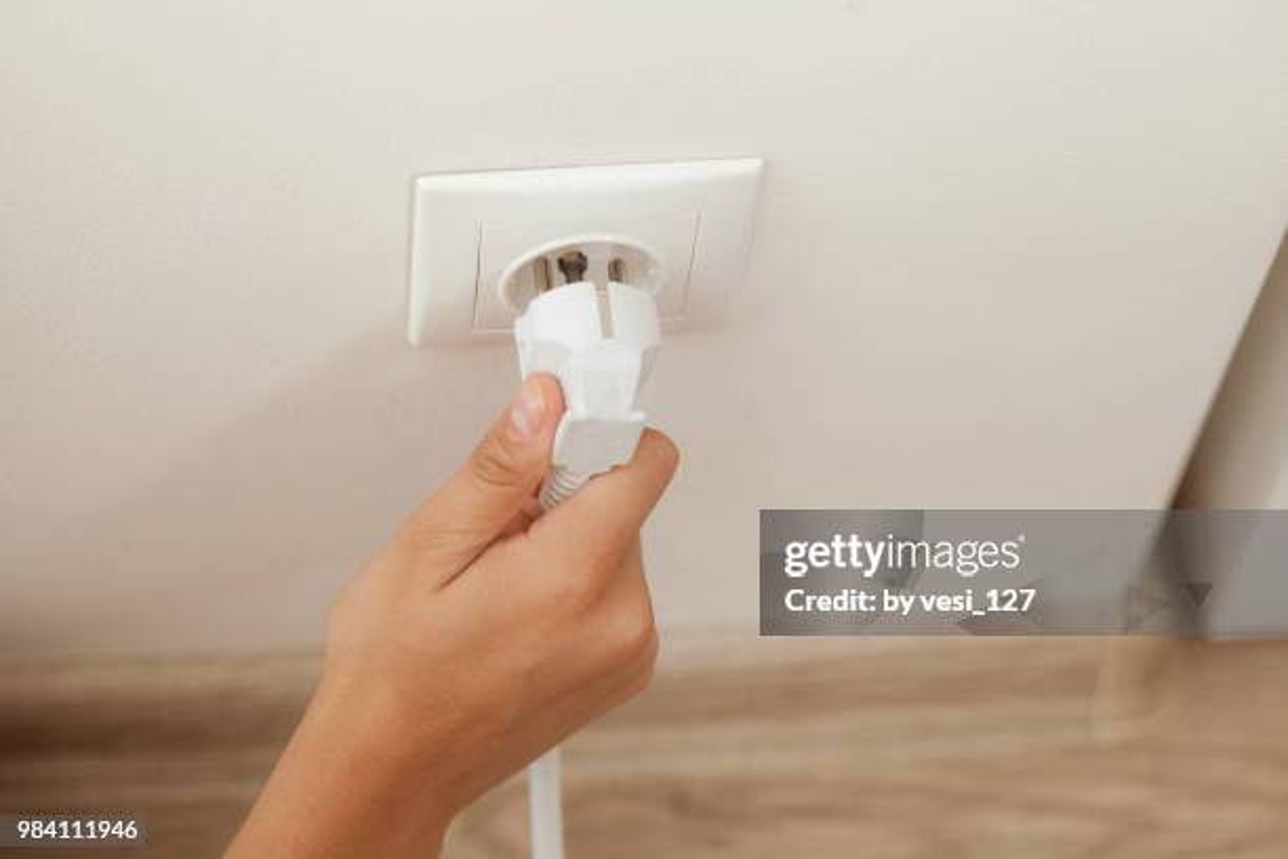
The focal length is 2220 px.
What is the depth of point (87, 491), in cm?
74.9
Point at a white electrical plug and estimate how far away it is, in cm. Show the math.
Position in the image: (590, 373)
Edges: (584, 483), (594, 283)
Span in pixels = √((594 - 584)² + (483 - 283)²) = 200 px
True span ≈ 5.6 cm
Distance = focal length × true span / span in pixels = 2220 × 5.6 / 200 = 62.2 cm
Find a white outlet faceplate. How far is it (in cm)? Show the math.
Position in the image: (575, 209)
Edges: (411, 260), (752, 213)
Span in pixels = √((752 - 411)² + (260 - 213)²) = 344 px
True span ≈ 9.9 cm
Distance = focal length × true span / span in pixels = 2220 × 9.9 / 344 = 63.9 cm
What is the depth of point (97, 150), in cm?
60.8
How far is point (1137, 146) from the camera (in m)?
0.653
